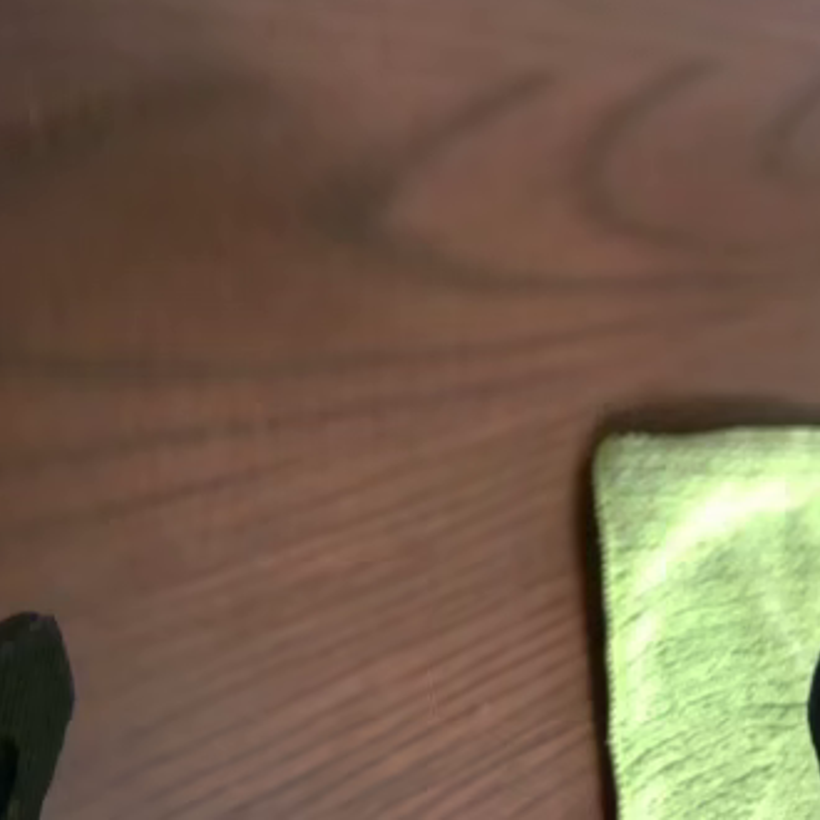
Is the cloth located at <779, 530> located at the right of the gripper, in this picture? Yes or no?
yes

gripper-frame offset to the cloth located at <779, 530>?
12.9 cm right, then 11.1 cm down, then 17.2 cm forward

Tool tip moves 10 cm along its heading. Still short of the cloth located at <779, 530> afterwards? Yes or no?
yes

